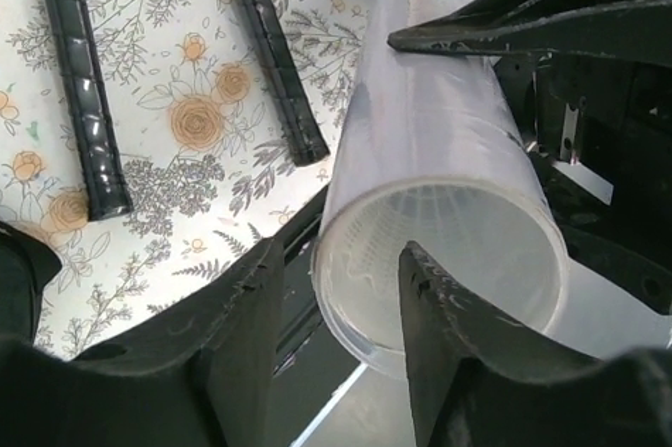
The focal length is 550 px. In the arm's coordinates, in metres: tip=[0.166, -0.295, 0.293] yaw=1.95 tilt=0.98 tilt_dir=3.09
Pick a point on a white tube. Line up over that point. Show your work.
White tube: pixel (433, 167)
Where the gripper would land: (338, 250)
Offset right in the picture ~ 0.017 m
Offset up in the picture ~ 0.023 m
Picture right, in the arm's axes = (cos(yaw), sin(yaw)) = (cos(1.95), sin(1.95)) = (-0.370, 0.929)
Picture up, in the arm's axes = (-sin(yaw), cos(yaw)) = (-0.929, -0.370)
Move = offset right * picture right + offset up * picture up = 0.017 * (-0.370, 0.929) + 0.023 * (-0.929, -0.370) = (-0.028, 0.007) m
Target = tip + move = (0.166, -0.295) + (-0.028, 0.007) = (0.138, -0.288) m
Distance to move = sqrt((-0.028)**2 + 0.007**2) = 0.029 m
Already lined up (within 0.02 m)? 0.029 >= 0.02, so no
